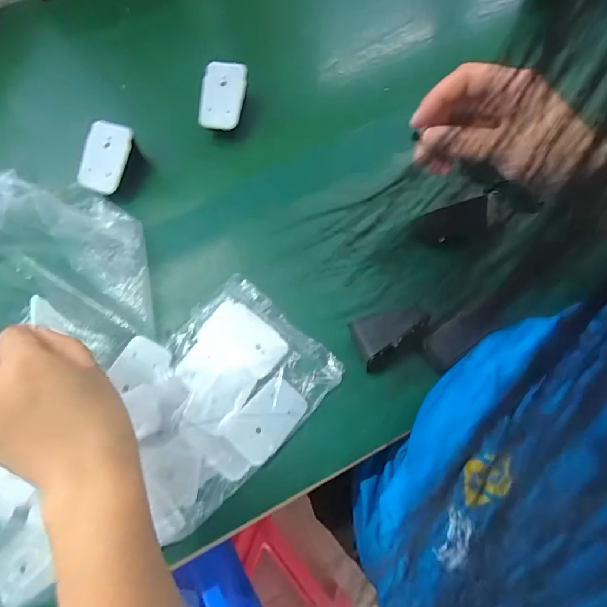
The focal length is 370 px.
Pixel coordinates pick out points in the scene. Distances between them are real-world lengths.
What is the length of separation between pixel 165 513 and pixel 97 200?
1.004 feet

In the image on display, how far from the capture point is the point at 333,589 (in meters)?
0.90

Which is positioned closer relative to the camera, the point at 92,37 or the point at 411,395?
the point at 411,395

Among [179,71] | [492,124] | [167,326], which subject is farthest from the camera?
[179,71]

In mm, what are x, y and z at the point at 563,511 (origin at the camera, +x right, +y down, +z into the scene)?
(107, 86, 153)

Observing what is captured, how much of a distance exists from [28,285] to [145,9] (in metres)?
0.44

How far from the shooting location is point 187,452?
1.002 feet

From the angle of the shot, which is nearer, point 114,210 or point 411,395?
point 411,395

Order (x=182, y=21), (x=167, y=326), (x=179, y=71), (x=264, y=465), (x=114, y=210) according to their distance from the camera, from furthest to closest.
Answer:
1. (x=179, y=71)
2. (x=182, y=21)
3. (x=114, y=210)
4. (x=167, y=326)
5. (x=264, y=465)

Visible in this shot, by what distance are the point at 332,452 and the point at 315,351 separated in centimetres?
8.8

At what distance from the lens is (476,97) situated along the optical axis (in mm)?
261

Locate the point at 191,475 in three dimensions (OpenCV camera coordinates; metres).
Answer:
(-0.090, 0.138, 0.299)

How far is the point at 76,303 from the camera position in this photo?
0.35 meters

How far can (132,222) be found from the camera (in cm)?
37.9

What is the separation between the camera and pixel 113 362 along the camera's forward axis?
1.102ft

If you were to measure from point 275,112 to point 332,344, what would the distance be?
0.61m

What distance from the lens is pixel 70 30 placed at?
0.54 metres

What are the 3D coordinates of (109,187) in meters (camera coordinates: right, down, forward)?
(-0.197, -0.118, 0.378)

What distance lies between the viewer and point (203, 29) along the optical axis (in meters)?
0.57

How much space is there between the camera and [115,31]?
0.55 metres

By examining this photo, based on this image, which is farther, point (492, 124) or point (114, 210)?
point (114, 210)

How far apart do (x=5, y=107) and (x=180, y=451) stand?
643mm

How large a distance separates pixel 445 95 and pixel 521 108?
2.22 inches
